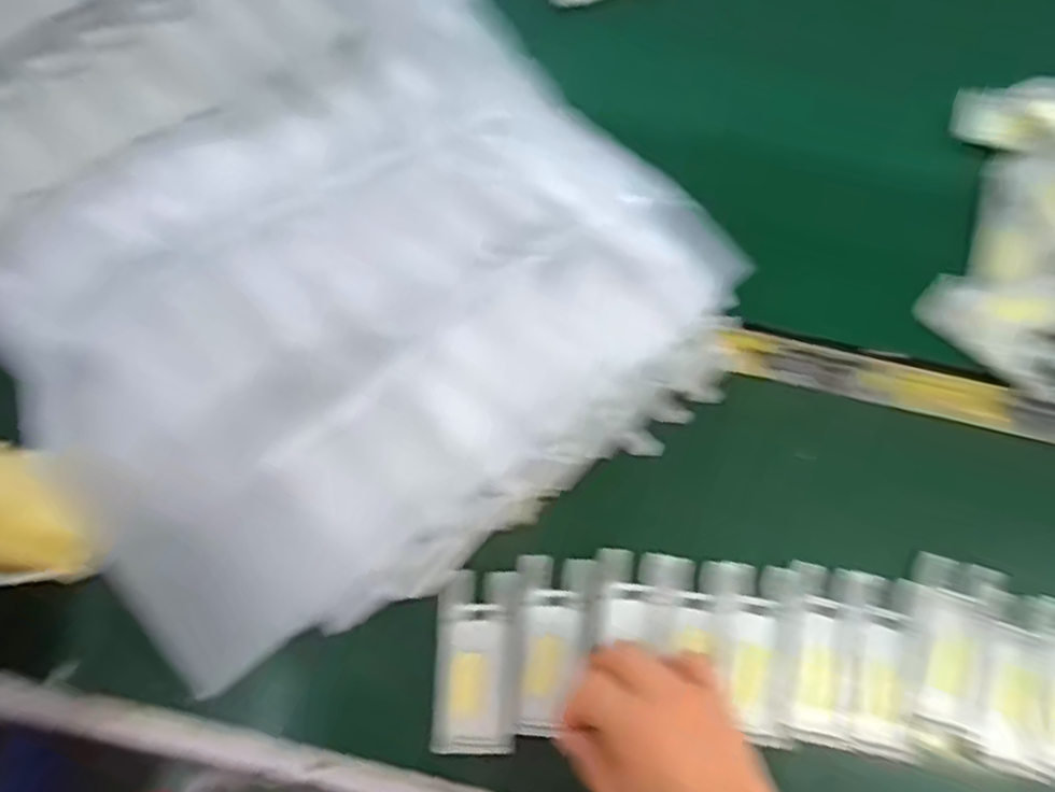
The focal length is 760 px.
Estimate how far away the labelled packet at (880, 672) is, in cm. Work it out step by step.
Edge pixels: (881, 607), (879, 755)
True size ≈ 9.3 cm
Size in the image = √((881 − 879)² + (755 − 607)²) = 148 px
Distance from the camera = focal length × true size ÷ size in the image = 760 × 9.3 ÷ 148 = 47.8 cm
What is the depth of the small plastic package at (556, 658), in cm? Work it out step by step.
Edge pixels: (566, 560), (537, 736)
True size ≈ 11.1 cm
Size in the image = √((566 − 537)² + (736 − 560)²) = 178 px
Distance from the camera = focal length × true size ÷ size in the image = 760 × 11.1 ÷ 178 = 47.4 cm
